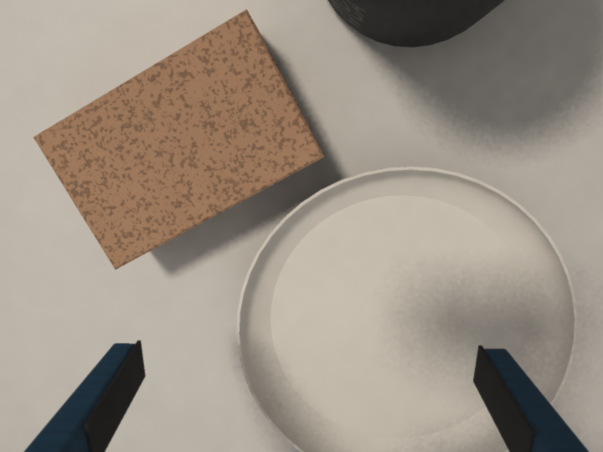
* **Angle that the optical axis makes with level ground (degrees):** 79°
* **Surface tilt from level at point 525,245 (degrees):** 34°
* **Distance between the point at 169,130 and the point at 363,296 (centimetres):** 10.0 centimetres
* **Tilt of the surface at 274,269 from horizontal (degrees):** 28°
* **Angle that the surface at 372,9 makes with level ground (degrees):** 90°
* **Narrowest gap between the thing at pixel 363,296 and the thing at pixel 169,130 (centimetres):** 1.0 centimetres
